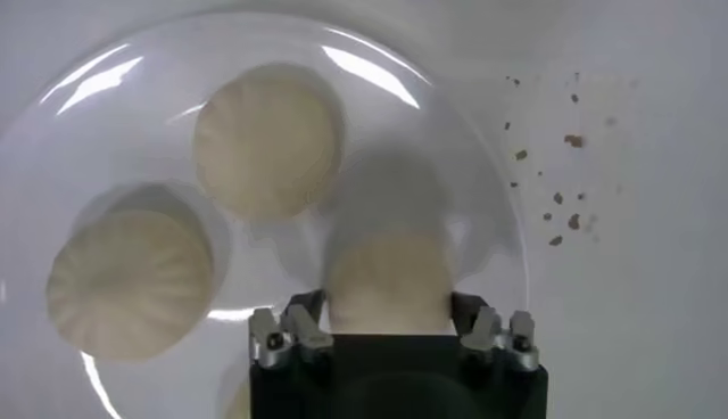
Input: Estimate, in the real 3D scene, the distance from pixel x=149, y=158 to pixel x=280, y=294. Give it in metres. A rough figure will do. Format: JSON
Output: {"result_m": 0.11}
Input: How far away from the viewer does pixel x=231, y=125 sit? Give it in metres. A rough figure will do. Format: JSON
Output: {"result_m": 0.21}
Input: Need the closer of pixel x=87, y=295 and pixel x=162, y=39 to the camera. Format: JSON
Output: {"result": "pixel x=162, y=39"}
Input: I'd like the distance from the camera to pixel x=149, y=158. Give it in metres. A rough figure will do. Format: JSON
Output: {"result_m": 0.21}
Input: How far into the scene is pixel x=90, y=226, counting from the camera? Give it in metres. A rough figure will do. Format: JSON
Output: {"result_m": 0.22}
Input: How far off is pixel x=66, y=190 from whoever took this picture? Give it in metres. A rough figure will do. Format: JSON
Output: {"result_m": 0.21}
